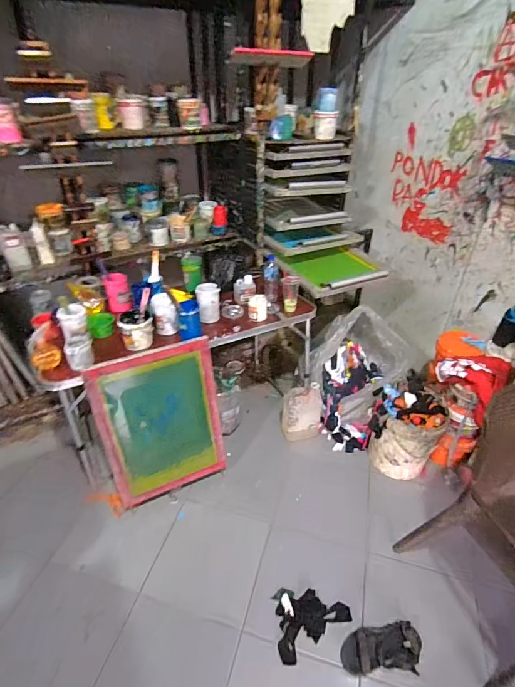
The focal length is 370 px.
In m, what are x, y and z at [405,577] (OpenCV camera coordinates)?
(0.587, 0.930, 1.476)

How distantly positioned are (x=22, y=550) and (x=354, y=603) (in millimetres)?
1307

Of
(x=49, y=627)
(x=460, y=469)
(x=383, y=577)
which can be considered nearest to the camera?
(x=49, y=627)

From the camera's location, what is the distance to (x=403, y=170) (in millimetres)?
2082

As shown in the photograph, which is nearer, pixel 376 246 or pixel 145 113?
pixel 145 113

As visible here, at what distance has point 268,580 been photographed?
140.1 cm

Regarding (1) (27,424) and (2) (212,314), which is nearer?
(2) (212,314)

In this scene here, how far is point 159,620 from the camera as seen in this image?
127.1 centimetres

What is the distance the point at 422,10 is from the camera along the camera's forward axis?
1699mm

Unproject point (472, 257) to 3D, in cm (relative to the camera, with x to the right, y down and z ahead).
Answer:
(106.4, -42.3, 183.7)

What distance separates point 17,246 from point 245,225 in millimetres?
1190

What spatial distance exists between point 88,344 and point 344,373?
1.23 metres

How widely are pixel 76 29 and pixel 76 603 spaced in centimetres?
230.6

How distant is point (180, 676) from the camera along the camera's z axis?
1.16 meters

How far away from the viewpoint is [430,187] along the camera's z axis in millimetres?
1970

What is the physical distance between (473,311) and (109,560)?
202.0cm

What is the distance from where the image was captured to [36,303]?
5.135 feet

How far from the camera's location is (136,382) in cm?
142.2

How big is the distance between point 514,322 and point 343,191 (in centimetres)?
103.0

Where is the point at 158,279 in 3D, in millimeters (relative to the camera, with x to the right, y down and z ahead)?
(-478, -308, 1800)

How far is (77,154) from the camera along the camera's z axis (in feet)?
5.05

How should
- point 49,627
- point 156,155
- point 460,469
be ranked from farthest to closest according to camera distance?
1. point 156,155
2. point 460,469
3. point 49,627

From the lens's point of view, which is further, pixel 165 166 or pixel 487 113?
pixel 165 166
